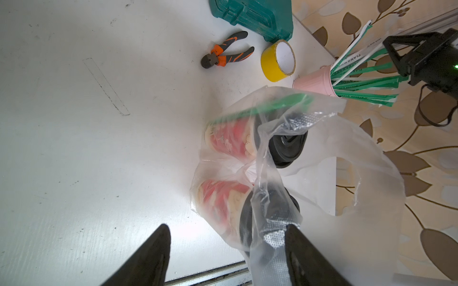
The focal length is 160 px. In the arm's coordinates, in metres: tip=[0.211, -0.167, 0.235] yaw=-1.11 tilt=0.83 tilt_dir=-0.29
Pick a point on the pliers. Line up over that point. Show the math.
Pliers: pixel (212, 58)
Spot straight below the gripper: (149, 185)
Error right in the picture ≈ 0.106 m
Error up in the picture ≈ 0.239 m
Picture right, in the arm's axes = (cos(yaw), sin(yaw)) = (cos(-1.11), sin(-1.11)) = (0.445, -0.896)
Picture up, in the arm's axes = (-sin(yaw), cos(yaw)) = (0.896, 0.445)
Move = error right × picture right + error up × picture up = 0.106 × (0.445, -0.896) + 0.239 × (0.896, 0.445) = (0.261, 0.011) m
New position = tip + move = (0.211, -0.167) + (0.261, 0.011) = (0.472, -0.156) m
Length of the move = √(0.261² + 0.011²) = 0.261 m
Lined up before moving (within 0.02 m)? 0.261 ≥ 0.02, so no
